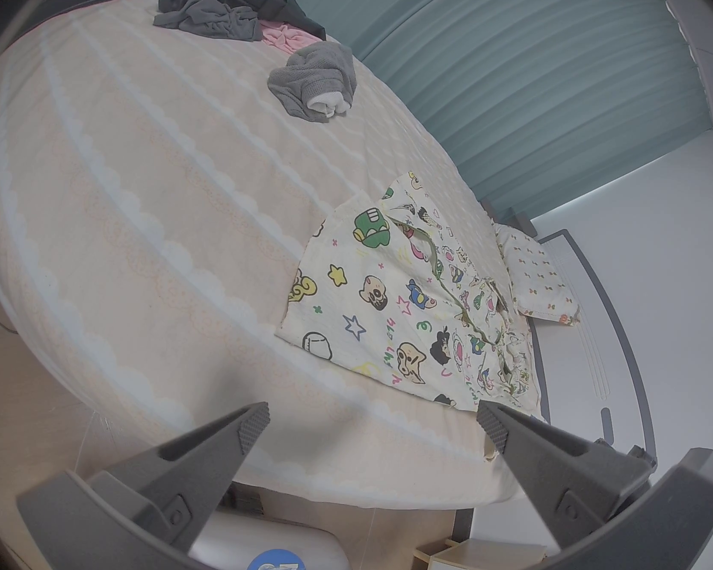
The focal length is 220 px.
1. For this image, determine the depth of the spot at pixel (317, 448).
Maybe 13.8 cm.
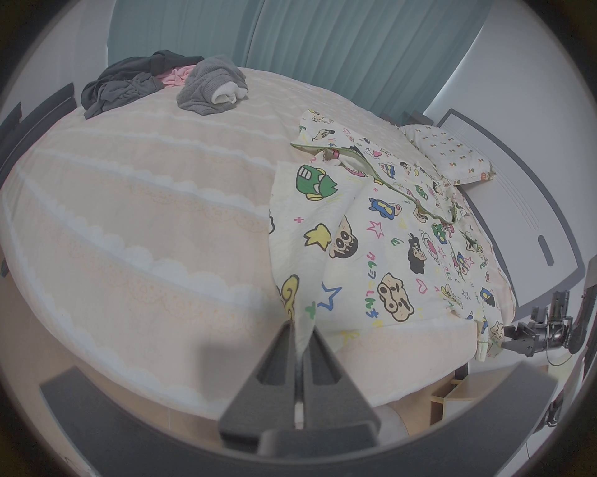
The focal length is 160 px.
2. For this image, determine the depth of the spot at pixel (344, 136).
Maybe 23.9 cm.
